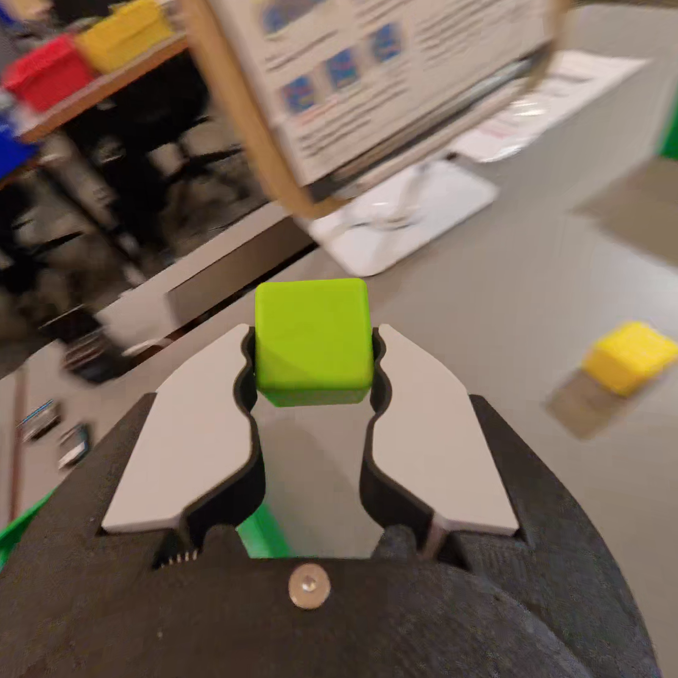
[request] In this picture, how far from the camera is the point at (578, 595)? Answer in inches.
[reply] 2
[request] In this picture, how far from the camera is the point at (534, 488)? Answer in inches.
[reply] 3
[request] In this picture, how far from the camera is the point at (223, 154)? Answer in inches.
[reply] 82
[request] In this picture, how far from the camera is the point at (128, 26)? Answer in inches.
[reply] 47
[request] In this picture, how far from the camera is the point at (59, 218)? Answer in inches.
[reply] 101
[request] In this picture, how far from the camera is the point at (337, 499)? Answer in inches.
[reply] 13
